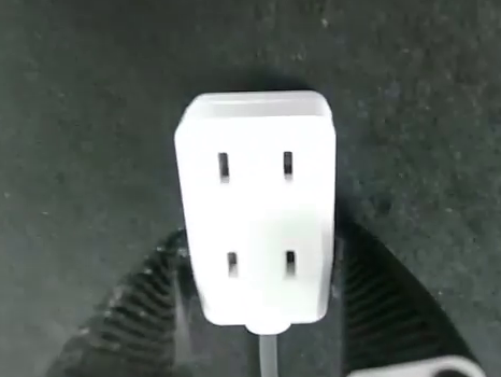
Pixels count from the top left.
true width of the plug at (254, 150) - 3.2 cm
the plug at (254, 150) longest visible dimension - 5.6 cm
